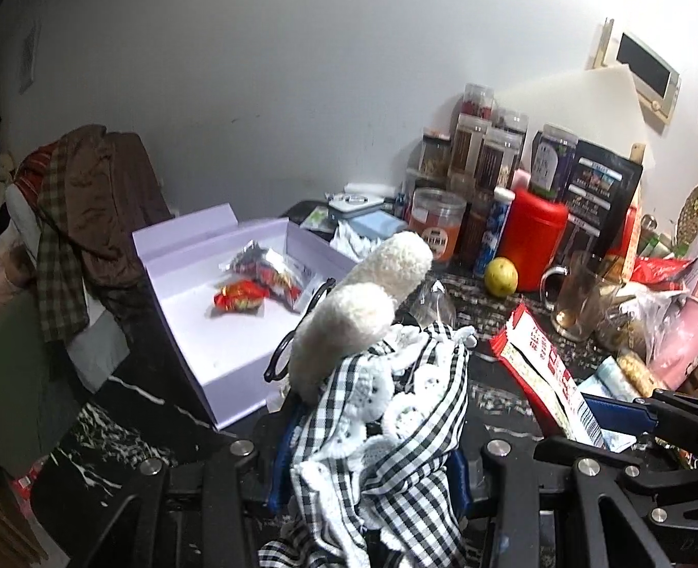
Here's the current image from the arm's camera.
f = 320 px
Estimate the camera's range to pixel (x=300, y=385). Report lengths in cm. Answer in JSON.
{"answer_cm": 8.5}
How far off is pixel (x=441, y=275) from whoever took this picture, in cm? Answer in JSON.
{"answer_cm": 47.8}
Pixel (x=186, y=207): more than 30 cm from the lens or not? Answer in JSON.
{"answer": true}
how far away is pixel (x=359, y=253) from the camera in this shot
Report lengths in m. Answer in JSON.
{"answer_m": 0.498}
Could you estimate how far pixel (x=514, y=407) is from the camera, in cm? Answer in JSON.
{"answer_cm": 27.4}
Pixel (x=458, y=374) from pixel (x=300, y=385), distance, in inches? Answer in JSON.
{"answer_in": 1.8}
